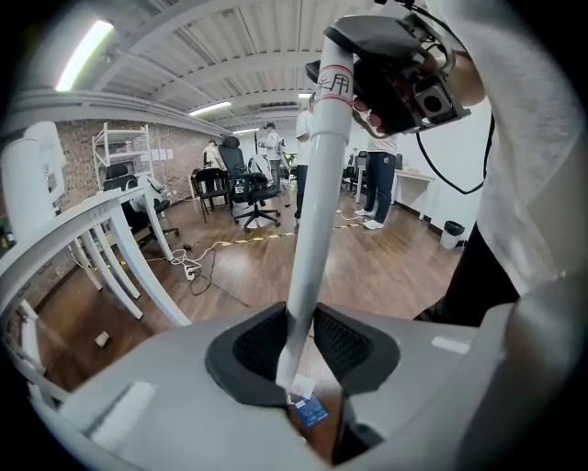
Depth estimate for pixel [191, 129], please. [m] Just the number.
3.65
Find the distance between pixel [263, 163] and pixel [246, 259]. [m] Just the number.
1.27
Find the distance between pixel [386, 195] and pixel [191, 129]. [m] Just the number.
6.54
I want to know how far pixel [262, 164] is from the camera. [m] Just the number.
1.66
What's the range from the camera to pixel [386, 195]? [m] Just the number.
1.61
